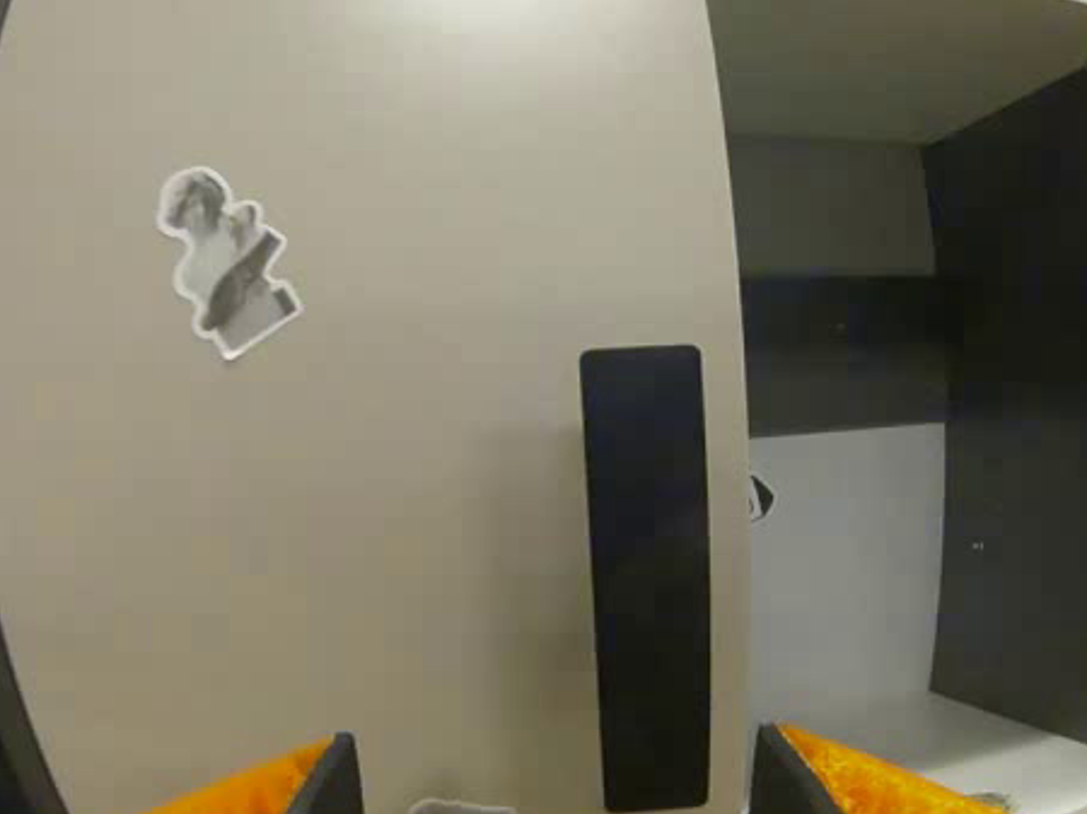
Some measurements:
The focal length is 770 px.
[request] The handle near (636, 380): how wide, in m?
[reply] About 0.029 metres across.
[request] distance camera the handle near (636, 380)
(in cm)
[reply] 18.0 centimetres.
